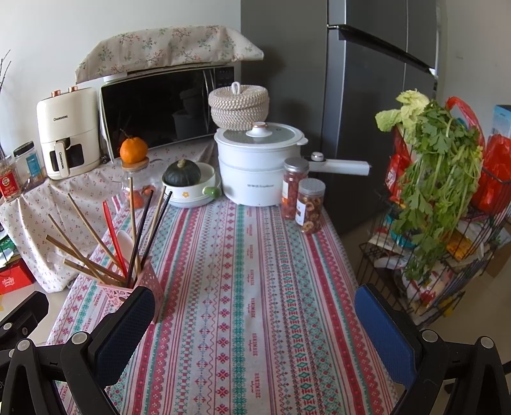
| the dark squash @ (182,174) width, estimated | 10.6 cm. |
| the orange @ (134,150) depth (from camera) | 57.1 cm. |
